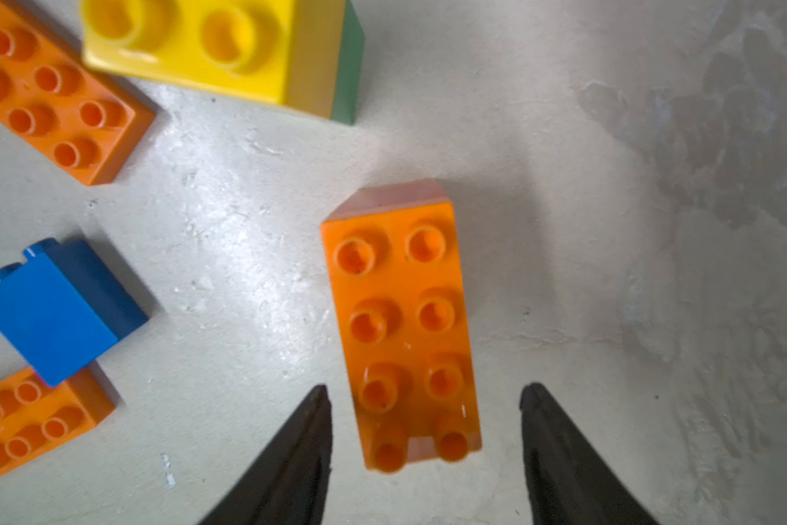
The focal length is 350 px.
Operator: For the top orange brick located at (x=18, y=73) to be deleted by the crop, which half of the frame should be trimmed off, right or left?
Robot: left
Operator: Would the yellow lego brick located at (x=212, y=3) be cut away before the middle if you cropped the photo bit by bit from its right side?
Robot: no
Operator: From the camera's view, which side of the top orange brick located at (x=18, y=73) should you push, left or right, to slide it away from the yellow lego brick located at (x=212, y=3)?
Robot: right
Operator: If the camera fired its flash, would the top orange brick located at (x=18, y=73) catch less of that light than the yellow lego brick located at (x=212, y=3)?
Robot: yes
